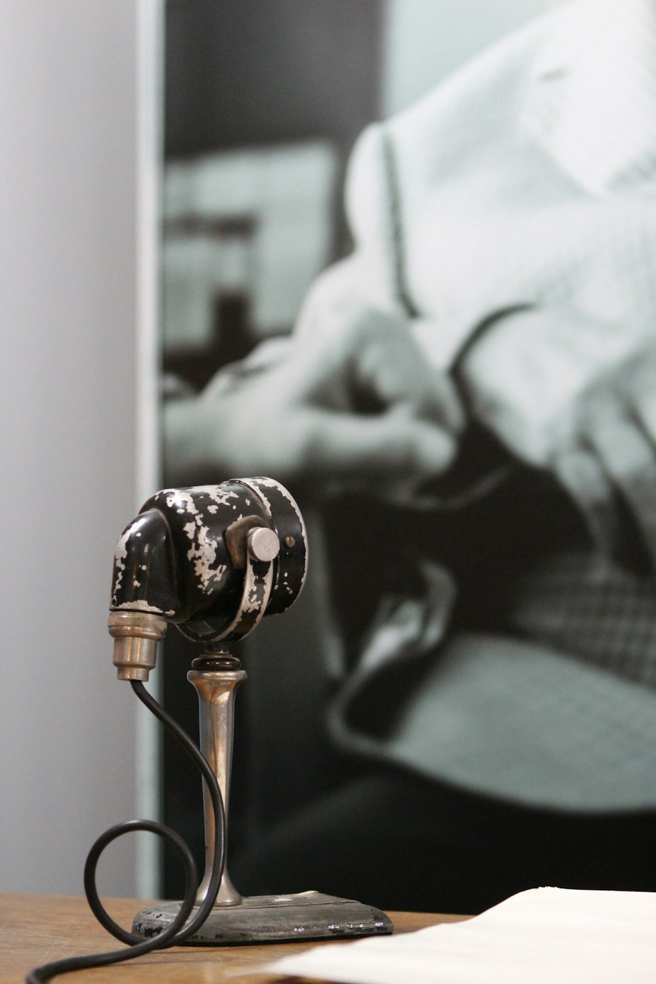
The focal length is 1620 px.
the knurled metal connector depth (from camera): 0.704 metres
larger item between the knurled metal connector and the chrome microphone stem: the chrome microphone stem
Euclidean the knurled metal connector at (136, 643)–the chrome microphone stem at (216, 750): 0.076 metres
